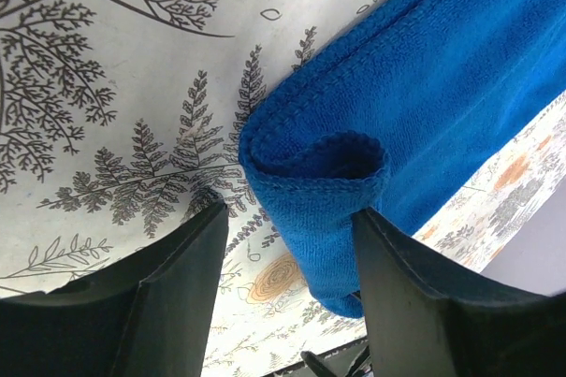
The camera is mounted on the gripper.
If the gripper were to line up with the blue towel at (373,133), would it shift left or right?
Answer: right
How far is the blue towel from where the picture was taken? Give it in cm. No need to be exact. Leave out the unit.
Answer: 16
